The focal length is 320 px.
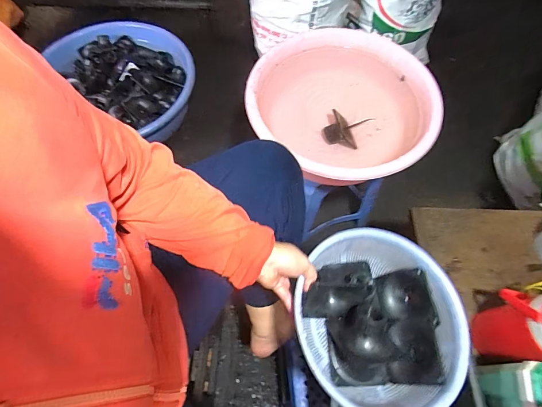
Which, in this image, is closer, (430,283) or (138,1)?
(430,283)

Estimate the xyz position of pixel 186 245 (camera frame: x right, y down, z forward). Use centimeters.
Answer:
(-10.5, 5.2, 39.7)

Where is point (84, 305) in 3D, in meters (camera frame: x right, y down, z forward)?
(-0.110, 0.060, 0.190)

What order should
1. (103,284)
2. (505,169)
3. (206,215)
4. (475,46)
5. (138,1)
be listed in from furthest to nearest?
(138,1) → (475,46) → (505,169) → (206,215) → (103,284)

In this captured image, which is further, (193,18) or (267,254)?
(193,18)

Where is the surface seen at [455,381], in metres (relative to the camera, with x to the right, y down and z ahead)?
(0.256, 0.246, 0.444)

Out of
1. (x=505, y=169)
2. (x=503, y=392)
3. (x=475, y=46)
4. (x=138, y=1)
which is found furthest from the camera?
(x=138, y=1)

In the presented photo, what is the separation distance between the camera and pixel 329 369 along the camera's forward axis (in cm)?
49.1

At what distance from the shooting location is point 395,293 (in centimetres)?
55.3

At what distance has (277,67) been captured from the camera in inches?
31.61

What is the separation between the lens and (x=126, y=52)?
1339 mm

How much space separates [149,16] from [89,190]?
1.94m

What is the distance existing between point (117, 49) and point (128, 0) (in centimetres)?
63.2

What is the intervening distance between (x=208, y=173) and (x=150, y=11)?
5.616 feet

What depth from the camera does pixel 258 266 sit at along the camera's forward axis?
41.6 centimetres

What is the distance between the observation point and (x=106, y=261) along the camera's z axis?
0.21 m

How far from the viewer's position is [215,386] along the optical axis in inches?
36.97

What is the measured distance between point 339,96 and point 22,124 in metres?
0.75

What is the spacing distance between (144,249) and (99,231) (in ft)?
0.45

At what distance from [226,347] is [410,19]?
54.72 inches

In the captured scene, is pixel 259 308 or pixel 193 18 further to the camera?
pixel 193 18

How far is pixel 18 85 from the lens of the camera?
0.557 ft

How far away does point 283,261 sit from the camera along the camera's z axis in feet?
1.45
